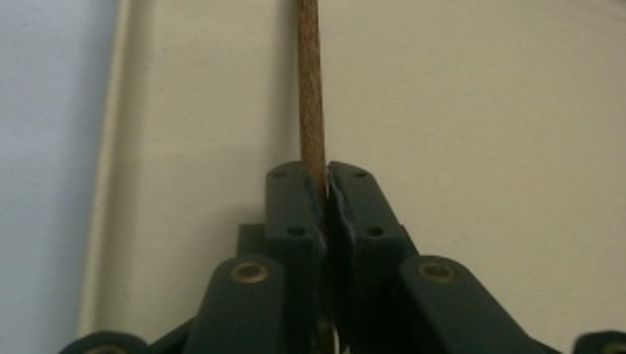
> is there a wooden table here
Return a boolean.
False
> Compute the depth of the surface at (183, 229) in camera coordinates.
It's 10.9 centimeters away.
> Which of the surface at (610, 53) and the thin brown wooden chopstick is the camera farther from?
It's the surface at (610, 53).
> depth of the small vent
I can't see the small vent here.
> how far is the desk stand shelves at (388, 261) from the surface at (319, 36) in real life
I don't see the desk stand shelves anywhere in the frame.
